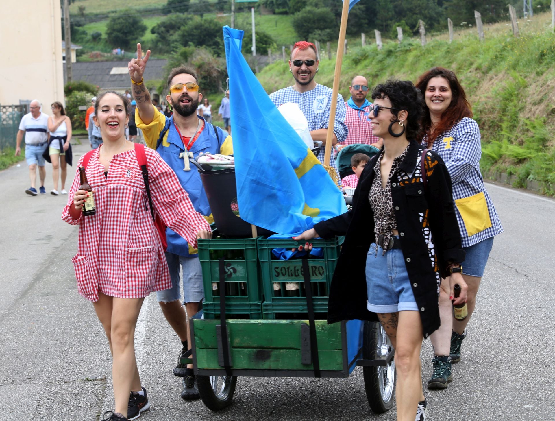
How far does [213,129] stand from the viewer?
16.8ft

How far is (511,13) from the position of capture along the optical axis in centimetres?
2264

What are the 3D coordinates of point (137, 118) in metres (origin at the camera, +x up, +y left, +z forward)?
(0.65, 0.99, 4.91)

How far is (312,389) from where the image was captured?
4.86 metres

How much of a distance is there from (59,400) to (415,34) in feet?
251

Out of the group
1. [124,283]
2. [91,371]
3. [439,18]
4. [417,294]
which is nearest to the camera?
[417,294]

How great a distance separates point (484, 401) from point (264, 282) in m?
1.75

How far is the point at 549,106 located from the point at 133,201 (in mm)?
14759

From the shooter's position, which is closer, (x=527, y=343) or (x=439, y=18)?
(x=527, y=343)

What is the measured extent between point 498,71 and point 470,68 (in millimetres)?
2288

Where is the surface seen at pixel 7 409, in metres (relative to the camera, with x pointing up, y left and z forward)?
(-1.33, 1.80, 4.59)

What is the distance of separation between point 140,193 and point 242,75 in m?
0.99

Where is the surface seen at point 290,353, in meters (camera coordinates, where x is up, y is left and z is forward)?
(-0.81, -0.07, 3.91)

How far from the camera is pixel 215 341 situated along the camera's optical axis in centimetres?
401

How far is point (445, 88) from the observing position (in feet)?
15.8

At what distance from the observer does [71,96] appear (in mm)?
47469

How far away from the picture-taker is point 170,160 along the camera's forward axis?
489 cm

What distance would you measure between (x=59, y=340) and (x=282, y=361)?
2.94 metres

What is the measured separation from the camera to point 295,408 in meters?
4.51

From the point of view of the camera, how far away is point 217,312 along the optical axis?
4.08m

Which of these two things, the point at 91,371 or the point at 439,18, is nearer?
the point at 91,371

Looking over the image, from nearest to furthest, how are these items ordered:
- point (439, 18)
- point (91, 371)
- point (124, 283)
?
point (124, 283) → point (91, 371) → point (439, 18)

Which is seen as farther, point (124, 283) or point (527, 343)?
point (527, 343)
